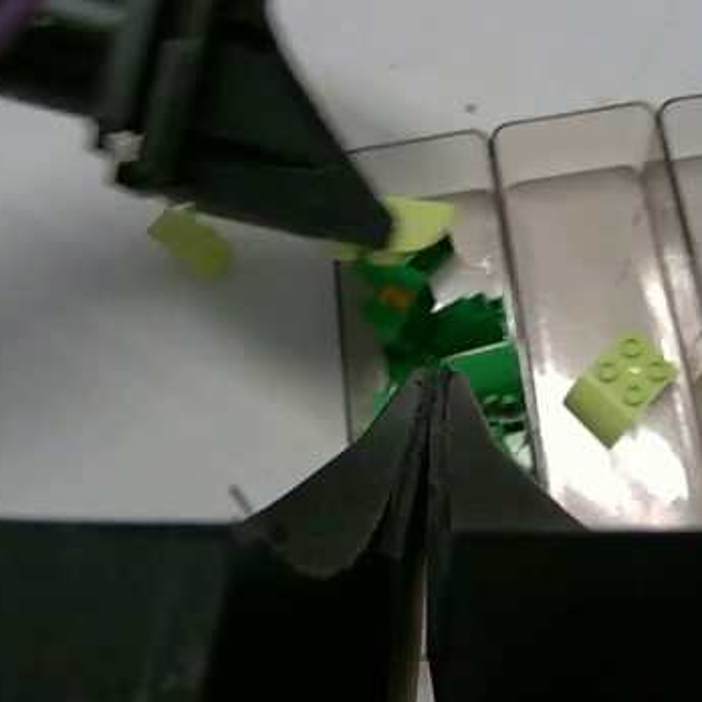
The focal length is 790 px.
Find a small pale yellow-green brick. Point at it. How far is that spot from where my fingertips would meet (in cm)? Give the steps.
Where the fingertips would meet: pixel (437, 390), depth ≈ 14.9 cm
Small pale yellow-green brick: pixel (628, 376), depth ≈ 36.8 cm
Ahead = object depth - fingertip depth = 36.8 - 14.9 = 21.9 cm
Right of the fingertips ≈ 7.9 cm
Down from the fingertips ≈ 1.8 cm
Distance = √(ahead² + right² + down²) = √(21.9² + 7.9² + 1.8²) = 23.4 cm
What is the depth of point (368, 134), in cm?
44.8
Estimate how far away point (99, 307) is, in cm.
43.1
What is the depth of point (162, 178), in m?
0.25
